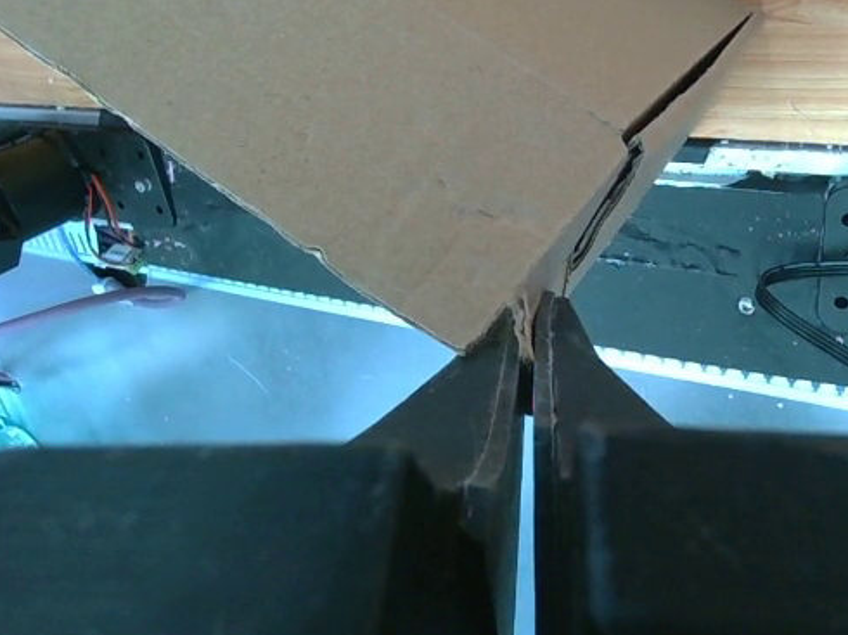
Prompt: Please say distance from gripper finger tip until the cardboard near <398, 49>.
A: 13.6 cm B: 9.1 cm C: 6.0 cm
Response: C

